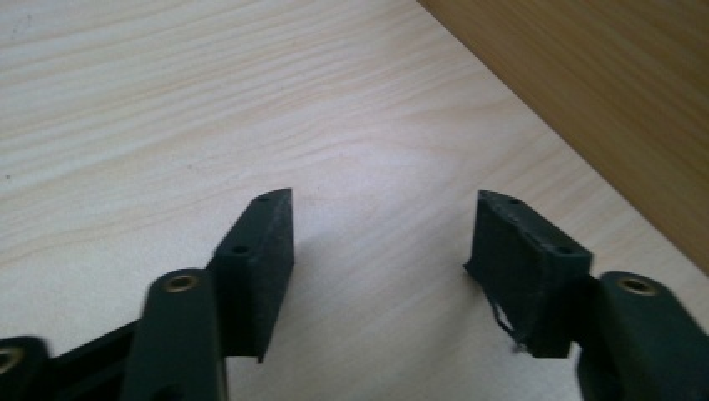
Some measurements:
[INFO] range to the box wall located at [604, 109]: 11.4 cm
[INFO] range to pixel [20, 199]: 11.6 cm
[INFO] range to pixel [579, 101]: 12.1 cm
